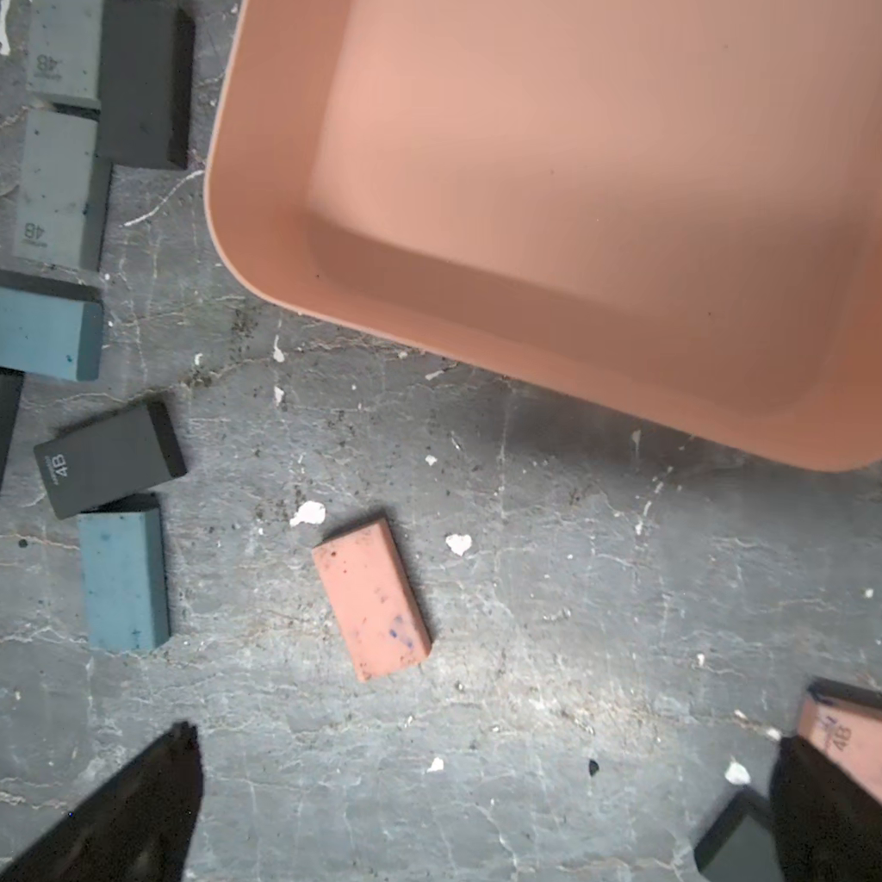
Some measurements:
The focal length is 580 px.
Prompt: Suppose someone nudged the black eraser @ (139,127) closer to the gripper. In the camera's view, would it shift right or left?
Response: Right

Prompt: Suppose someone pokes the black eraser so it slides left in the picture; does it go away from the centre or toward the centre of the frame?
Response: Away from the centre

